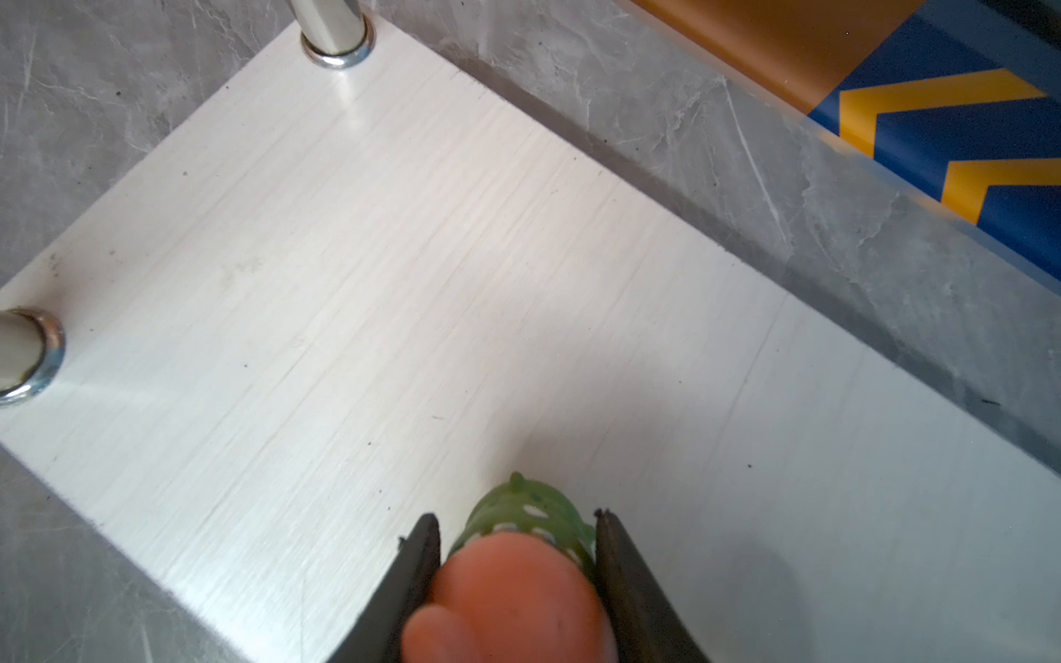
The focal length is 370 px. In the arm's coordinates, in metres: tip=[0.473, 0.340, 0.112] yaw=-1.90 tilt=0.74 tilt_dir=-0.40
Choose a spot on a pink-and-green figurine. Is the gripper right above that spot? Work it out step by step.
Pink-and-green figurine: at (517, 592)
Where the gripper would land: (513, 532)
Error right in the image: about -0.001 m
Error up in the image: about -0.003 m
Image right, in the arm's axes = (cos(yaw), sin(yaw)) = (cos(-1.90), sin(-1.90)) = (-0.323, -0.946)
Image up, in the arm's axes = (-sin(yaw), cos(yaw)) = (0.946, -0.323)
Move = error right * image right + error up * image up = -0.001 * (-0.323, -0.946) + (-0.003) * (0.946, -0.323) = (-0.003, 0.002) m
Goal = tip + move = (0.473, 0.340) + (-0.003, 0.002) = (0.470, 0.342) m
Distance to move = sqrt((-0.003)^2 + 0.002^2) = 0.004 m
Lined up (within 0.02 m)? 0.004 < 0.02, so yes
